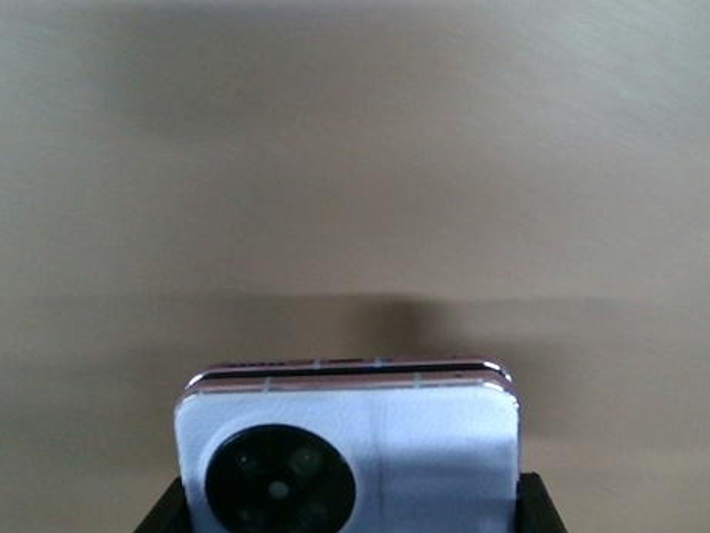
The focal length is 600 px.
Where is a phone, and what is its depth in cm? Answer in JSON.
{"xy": [351, 482], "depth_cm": 12.8}
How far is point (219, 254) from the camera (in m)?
0.172
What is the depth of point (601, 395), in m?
0.184
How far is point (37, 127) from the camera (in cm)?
16.1
